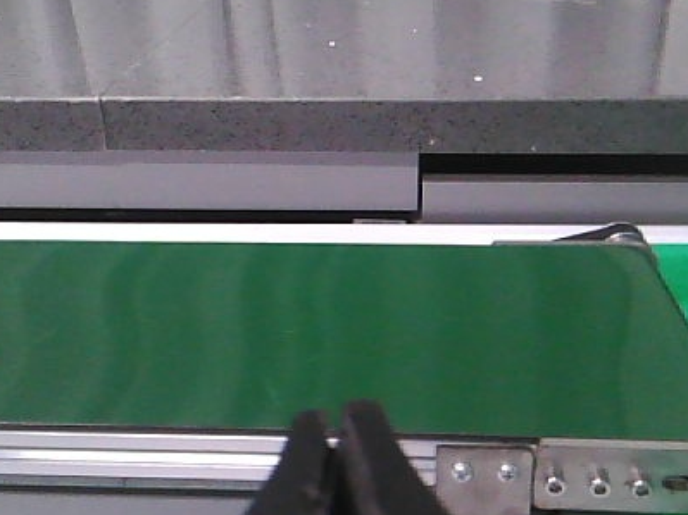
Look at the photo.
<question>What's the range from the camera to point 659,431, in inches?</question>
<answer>Approximately 11.7in.</answer>
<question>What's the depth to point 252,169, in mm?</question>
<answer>Approximately 608mm.</answer>
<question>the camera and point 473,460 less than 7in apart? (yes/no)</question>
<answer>No.</answer>
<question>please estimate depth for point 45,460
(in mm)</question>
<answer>Approximately 307mm.</answer>
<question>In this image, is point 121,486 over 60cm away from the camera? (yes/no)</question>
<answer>No.</answer>
